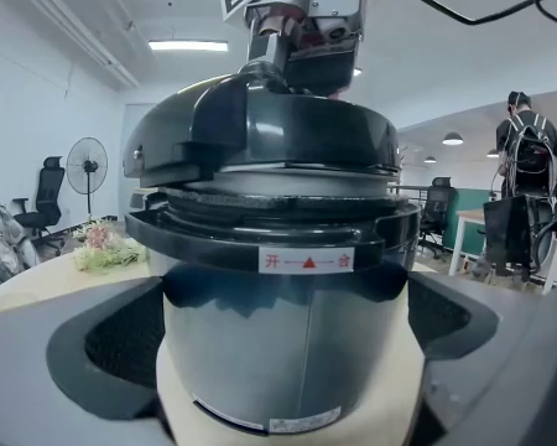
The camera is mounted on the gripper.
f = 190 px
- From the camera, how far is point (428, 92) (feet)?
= 7.2
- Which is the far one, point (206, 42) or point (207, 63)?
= point (207, 63)
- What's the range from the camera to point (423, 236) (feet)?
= 7.8
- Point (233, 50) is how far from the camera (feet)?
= 9.3
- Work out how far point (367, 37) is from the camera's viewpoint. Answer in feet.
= 7.3
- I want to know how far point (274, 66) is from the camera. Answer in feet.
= 0.4
